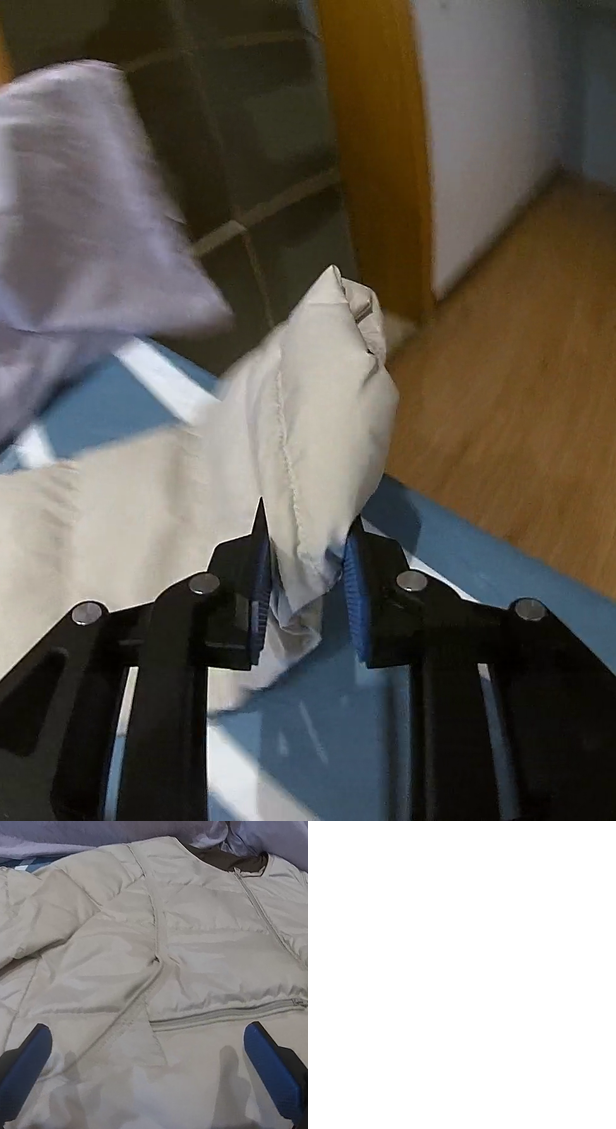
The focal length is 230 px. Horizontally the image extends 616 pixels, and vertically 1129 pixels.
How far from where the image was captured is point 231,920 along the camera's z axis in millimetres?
244

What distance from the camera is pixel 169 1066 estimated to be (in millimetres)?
127

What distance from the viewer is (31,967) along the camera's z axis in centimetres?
18.3

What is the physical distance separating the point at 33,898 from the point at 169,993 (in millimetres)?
173

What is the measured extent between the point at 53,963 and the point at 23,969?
2.9 centimetres

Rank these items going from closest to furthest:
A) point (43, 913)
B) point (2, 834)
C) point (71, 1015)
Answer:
point (71, 1015)
point (43, 913)
point (2, 834)

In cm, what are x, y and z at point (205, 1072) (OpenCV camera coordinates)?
(2.9, 5.5, 12.1)

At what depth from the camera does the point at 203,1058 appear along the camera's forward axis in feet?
0.418

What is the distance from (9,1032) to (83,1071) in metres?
0.067

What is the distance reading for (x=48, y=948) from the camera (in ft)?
0.631

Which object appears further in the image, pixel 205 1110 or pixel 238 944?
pixel 238 944

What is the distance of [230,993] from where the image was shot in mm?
160

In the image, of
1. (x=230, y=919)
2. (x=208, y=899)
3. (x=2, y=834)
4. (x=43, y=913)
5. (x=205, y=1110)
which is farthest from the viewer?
(x=2, y=834)

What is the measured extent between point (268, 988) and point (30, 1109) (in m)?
0.182

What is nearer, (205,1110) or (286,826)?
(205,1110)

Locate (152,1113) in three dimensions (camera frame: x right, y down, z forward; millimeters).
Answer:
(0, 76, 111)

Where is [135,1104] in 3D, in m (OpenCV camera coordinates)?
(-0.010, 0.072, 0.115)

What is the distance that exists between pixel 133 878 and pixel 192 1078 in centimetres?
26.0

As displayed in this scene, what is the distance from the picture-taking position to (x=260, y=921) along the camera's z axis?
26.1 centimetres

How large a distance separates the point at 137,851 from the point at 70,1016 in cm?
29.1

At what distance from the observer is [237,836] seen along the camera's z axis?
380mm

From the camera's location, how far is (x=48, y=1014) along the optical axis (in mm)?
150

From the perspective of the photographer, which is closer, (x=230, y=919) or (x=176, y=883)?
(x=230, y=919)
